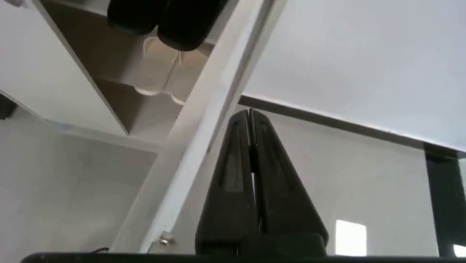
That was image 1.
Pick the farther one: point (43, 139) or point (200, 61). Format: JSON {"result": "point (43, 139)"}
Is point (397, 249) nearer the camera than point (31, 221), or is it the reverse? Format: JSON {"result": "point (31, 221)"}
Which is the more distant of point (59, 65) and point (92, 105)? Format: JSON {"result": "point (92, 105)"}
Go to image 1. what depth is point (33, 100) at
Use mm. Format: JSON {"result_mm": 670}
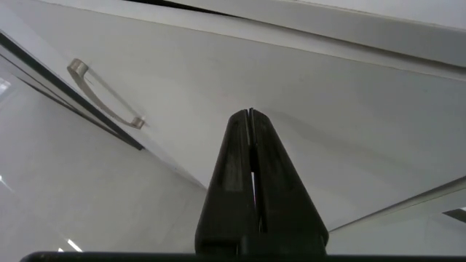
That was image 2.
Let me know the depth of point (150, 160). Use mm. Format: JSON {"result_mm": 982}
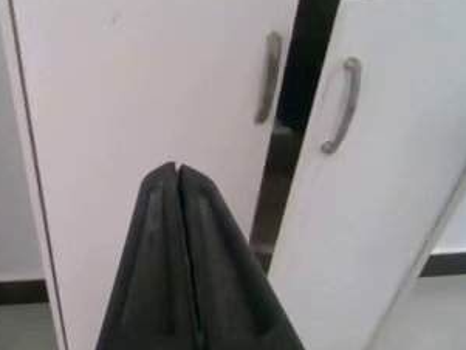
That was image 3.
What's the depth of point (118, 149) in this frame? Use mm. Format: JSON {"result_mm": 502}
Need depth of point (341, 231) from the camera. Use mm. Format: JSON {"result_mm": 646}
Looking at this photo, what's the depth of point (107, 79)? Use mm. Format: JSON {"result_mm": 452}
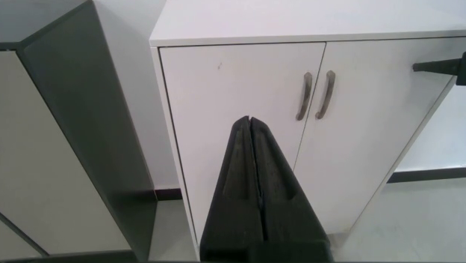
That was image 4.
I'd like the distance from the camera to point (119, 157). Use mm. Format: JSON {"result_mm": 642}
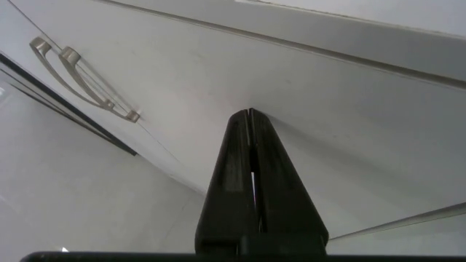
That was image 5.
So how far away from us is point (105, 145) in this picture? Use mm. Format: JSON {"result_mm": 1059}
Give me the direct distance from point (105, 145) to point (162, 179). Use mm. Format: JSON {"result_mm": 348}
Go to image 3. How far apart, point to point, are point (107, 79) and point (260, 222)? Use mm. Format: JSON {"result_mm": 264}
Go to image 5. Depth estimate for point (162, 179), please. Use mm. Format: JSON {"result_mm": 918}
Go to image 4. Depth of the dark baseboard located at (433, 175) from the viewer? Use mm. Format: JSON {"result_mm": 1095}
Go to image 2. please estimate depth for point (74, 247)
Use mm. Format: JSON {"result_mm": 912}
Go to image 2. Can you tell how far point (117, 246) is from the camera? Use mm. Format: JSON {"result_mm": 852}
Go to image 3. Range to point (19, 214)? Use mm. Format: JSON {"result_mm": 853}
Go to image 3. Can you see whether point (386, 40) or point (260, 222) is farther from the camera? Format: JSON {"result": "point (260, 222)"}
